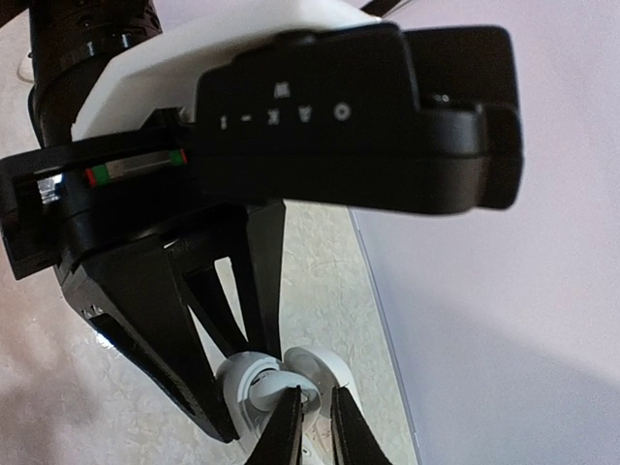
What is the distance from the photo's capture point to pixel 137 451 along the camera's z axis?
10.30 inches

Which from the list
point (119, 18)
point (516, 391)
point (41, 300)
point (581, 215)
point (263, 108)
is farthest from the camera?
point (516, 391)

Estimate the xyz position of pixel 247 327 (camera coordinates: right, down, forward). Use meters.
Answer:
(-0.023, 0.035, 0.114)

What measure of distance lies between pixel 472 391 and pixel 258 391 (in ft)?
2.054

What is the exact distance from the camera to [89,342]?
0.272 m

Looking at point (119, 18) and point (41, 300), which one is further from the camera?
point (41, 300)

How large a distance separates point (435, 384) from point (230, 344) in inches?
24.31

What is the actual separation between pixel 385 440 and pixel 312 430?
56.4cm

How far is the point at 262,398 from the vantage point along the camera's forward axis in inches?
3.56

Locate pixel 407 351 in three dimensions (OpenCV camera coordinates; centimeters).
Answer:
(20.1, 25.1, 64.2)

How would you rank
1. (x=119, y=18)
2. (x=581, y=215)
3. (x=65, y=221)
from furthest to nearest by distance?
(x=581, y=215), (x=119, y=18), (x=65, y=221)

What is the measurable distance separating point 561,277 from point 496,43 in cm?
56.9

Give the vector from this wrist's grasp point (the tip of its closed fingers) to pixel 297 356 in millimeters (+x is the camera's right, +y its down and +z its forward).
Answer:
(-6, -10, 13)

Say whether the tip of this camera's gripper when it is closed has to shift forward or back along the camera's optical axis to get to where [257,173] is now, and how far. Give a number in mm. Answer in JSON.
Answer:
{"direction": "back", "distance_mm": 49}

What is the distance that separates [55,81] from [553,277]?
621mm

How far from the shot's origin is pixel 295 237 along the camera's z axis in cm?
53.7

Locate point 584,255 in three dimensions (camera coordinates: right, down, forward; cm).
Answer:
(44.1, 3.9, 40.6)

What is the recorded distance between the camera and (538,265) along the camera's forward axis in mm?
463

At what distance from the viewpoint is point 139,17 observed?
9.2cm

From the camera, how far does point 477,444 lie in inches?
21.07

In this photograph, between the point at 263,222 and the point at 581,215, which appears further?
the point at 581,215

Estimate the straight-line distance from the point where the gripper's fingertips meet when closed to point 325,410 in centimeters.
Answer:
1.0

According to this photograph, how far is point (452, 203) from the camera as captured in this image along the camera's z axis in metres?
0.034

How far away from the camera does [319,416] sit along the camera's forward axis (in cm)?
10.0

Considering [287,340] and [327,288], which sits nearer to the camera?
[287,340]

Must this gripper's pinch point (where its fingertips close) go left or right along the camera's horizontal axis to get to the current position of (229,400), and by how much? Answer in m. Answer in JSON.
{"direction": "left", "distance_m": 0.027}

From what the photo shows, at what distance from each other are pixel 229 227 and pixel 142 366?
59mm
